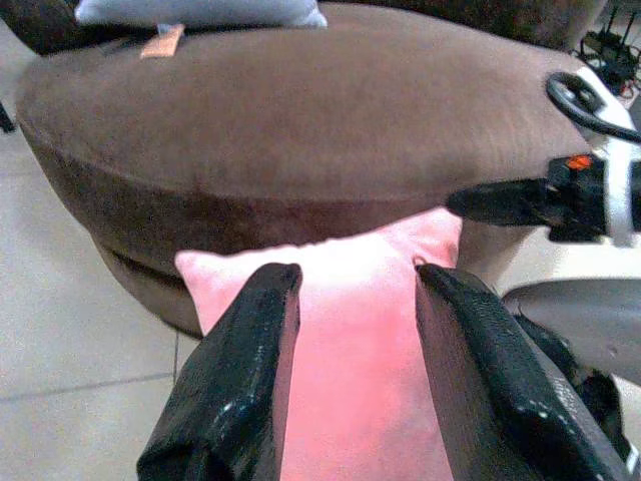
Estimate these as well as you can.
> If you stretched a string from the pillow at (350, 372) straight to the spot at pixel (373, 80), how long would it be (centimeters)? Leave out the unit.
30.1
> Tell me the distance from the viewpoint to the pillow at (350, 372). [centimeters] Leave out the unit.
36.5
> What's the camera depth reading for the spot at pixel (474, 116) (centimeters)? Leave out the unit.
42.9
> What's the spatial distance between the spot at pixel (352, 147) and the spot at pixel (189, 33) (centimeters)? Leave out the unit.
27.3
